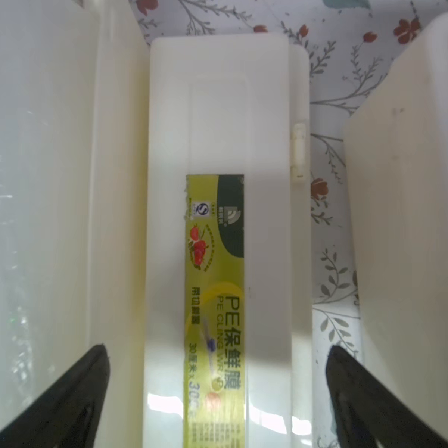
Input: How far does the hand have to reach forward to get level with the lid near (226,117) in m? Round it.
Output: Looks like 0.08 meters.
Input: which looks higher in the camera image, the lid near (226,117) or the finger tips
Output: In the camera image, the lid near (226,117) appears higher than the finger tips.
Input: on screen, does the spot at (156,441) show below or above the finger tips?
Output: The spot at (156,441) appears below the finger tips in the picture.
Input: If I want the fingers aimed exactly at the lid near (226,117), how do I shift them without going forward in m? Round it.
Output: The offset is 0.00 meters to the right and 0.07 meters up.
